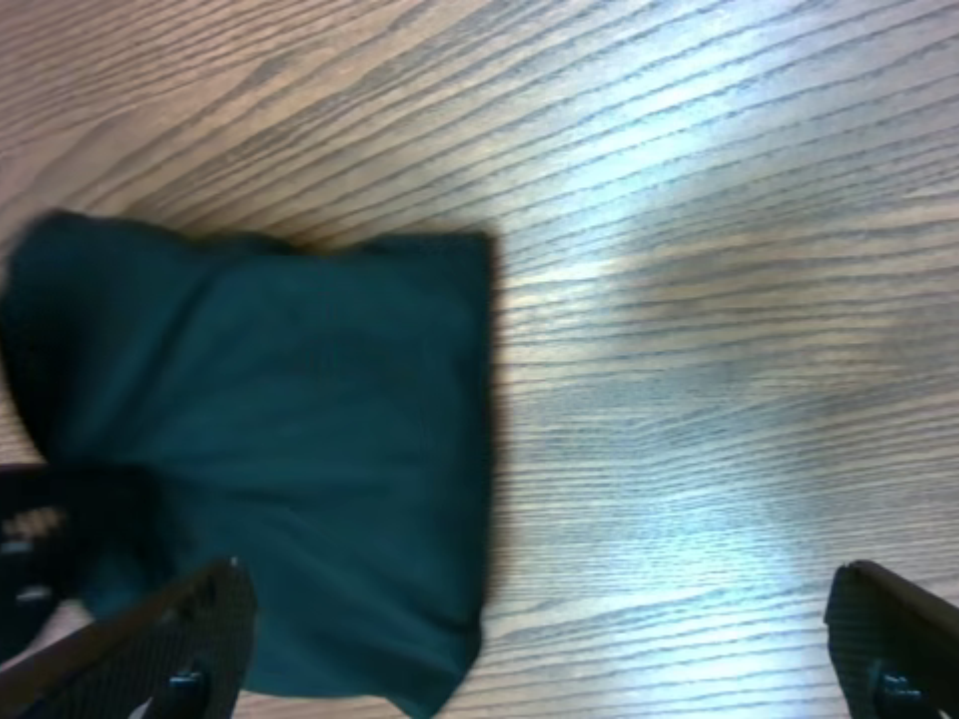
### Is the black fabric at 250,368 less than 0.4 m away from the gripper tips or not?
Yep

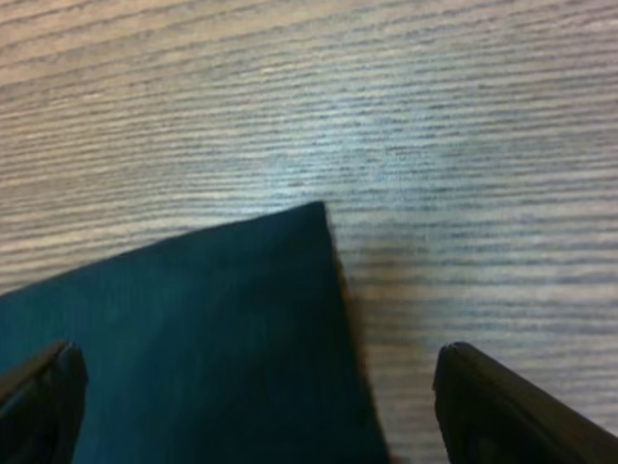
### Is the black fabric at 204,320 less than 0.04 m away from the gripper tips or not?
Nope

